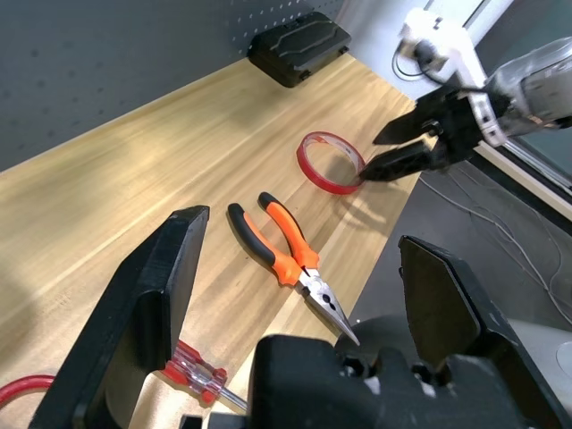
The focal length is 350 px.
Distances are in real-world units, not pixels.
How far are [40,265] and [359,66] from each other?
56.1cm

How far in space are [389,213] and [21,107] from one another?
0.349m

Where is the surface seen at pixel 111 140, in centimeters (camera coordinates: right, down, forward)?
(-16.4, -7.4, 33.9)

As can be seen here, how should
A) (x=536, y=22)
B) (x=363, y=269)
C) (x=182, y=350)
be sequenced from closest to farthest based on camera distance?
1. (x=182, y=350)
2. (x=363, y=269)
3. (x=536, y=22)

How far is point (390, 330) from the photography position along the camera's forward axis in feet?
1.538

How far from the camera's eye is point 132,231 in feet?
0.959

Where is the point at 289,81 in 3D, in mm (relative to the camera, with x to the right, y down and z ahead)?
(9, -185, 479)

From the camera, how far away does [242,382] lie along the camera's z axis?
0.248 metres

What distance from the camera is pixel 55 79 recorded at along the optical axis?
258 millimetres

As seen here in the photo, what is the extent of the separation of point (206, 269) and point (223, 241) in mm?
32

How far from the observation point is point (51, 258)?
25.9 centimetres

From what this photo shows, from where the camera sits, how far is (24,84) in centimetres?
24.0

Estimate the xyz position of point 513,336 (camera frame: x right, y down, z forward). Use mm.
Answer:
(53, 27, 79)

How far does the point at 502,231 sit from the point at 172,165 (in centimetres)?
166.8

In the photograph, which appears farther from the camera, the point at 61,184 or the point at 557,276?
the point at 557,276

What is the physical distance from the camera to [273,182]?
37.5 centimetres

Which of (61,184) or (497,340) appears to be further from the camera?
(61,184)

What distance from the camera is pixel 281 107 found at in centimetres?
46.0

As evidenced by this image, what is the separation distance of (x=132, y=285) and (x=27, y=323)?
0.685ft

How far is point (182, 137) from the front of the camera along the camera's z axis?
373mm

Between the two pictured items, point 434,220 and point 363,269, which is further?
point 434,220

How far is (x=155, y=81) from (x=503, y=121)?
33.5 cm

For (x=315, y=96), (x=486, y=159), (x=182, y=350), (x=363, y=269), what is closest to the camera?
(x=182, y=350)
